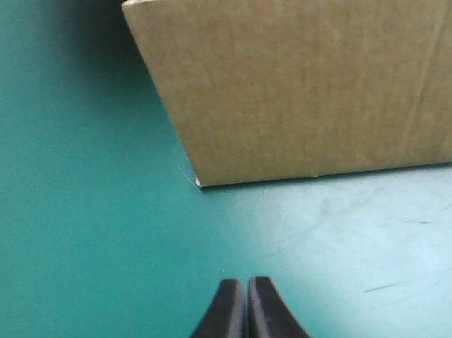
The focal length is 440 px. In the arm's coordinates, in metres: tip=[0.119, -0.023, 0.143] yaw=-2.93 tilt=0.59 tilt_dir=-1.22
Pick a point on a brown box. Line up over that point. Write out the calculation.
Brown box: pixel (279, 89)
Where the gripper would land: (262, 304)
Offset right in the image ≈ 0.012 m
Offset up in the image ≈ 0.071 m
Image right, in the arm's axes = (cos(yaw), sin(yaw)) = (cos(-2.93), sin(-2.93)) = (-0.978, -0.210)
Image up, in the arm's axes = (-sin(yaw), cos(yaw)) = (0.210, -0.978)
Move = offset right × image right + offset up × image up = 0.012 × (-0.978, -0.210) + 0.071 × (0.210, -0.978) = (0.003, -0.072) m
Target = tip + move = (0.119, -0.023) + (0.003, -0.072) = (0.122, -0.095) m
Length of the move = √(0.003² + (-0.072)²) = 0.072 m
Lined up before moving (within 0.02 m)? 0.072 ≥ 0.02, so no
